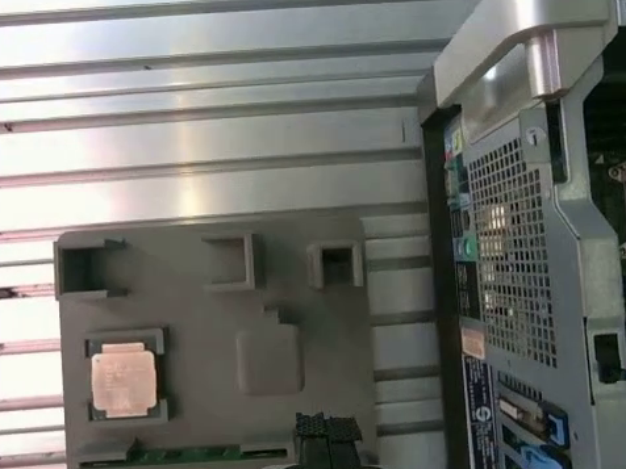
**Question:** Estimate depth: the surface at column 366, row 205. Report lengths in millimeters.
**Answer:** 380

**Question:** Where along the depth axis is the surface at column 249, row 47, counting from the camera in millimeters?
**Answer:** 380

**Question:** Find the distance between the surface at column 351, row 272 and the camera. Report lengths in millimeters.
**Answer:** 353

